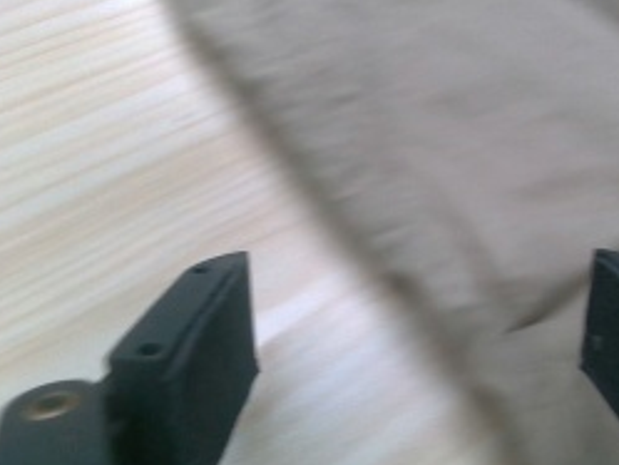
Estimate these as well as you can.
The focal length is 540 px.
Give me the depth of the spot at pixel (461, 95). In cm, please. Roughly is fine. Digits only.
16

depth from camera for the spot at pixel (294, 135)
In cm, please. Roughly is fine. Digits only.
16

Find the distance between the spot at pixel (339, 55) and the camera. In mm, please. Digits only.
169

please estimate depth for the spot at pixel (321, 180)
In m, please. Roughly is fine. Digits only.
0.15

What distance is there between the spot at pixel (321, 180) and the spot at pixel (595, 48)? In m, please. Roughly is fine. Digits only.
0.10

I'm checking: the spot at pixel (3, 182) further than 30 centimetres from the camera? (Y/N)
N

